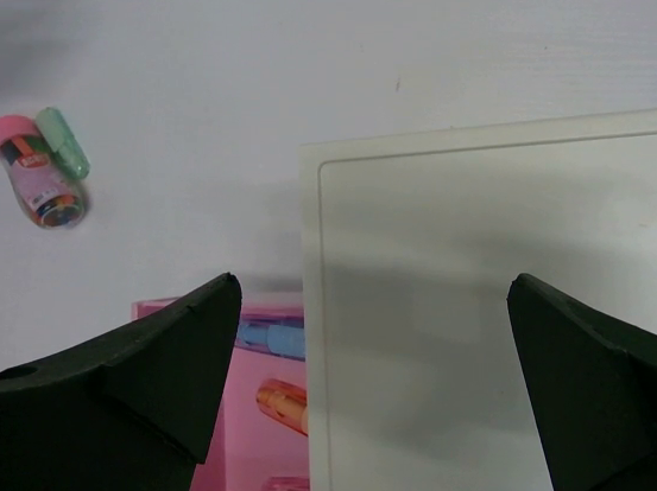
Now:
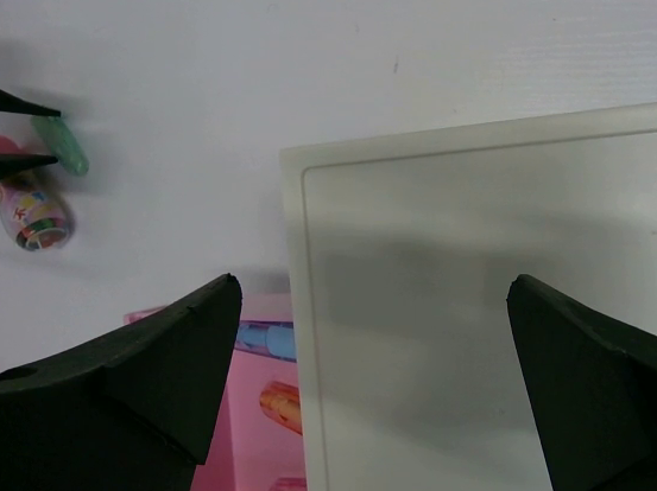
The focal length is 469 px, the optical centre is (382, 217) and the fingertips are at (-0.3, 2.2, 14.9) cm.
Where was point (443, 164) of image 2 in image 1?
[449, 162]
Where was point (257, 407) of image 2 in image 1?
[253, 404]
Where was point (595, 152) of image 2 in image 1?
[585, 153]
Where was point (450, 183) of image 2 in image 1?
[455, 180]
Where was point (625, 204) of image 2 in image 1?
[613, 205]
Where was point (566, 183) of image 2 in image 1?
[559, 183]
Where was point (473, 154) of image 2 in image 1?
[476, 153]
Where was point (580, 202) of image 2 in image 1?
[572, 202]
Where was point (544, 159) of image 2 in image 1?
[539, 159]
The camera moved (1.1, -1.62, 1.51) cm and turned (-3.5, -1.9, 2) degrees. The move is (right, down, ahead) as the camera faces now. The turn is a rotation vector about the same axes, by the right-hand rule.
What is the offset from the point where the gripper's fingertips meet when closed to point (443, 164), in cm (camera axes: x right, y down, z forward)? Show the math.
In image 1: (449, 162)
Lens distortion: small
Corrected for the turn = (449, 162) rotated by (3.5, 1.9, -2) degrees = (463, 130)
Shift in y = 130 − 164 = -34 px
Pixels from centre = 130 − 217 = -87 px
Depth = (focal length × move down − pixels from centre × move ahead) / shift = (469 × (-1.62) − (-87) × 1.51) / (-34) = (-759.78 − (-131.37)) / (-34) = -628.41 / (-34) = 18.5 cm
Right of the camera = (x − centre x) × depth / focal length = (443 − 382) × 18.5 / 469 = 2.4 cm
Down from the camera = (y − centre y) × depth / focal length = (164 − 217) × 18.5 / 469 = -2.1 cm
Offset = (right, down, depth) − fingertips = (2.4, -2.1, 18.5) − (-0.3, 2.2, 14.9) = (2.7, -4.3, 3.6) cm
Is that point where the fingertips would close? no
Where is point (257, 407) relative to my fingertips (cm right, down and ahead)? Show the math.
In image 1: (253, 404)
Lens distortion: small
Corrected for the turn = (253, 404) rotated by (3.5, 1.9, -2) degrees = (278, 374)
Shift in y = 374 − 407 = -33 px
Pixels from centre = 374 − 217 = 157 px
Depth = (focal length × move down − pixels from centre × move ahead) / shift = (469 × (-1.62) − 157 × 1.51) / (-33) = (-759.78 − 237.07) / (-33) = -996.85 / (-33) = 30.2 cm
Right of the camera ≈ -8.2 cm
Down from the camera ≈ 12.4 cm
Offset = (right, down, depth) − fingertips = (-8.2, 12.4, 30.2) − (-0.3, 2.2, 14.9) = (-7.9, 10.2, 15.3) cm
Is that point where the fingertips would close? no
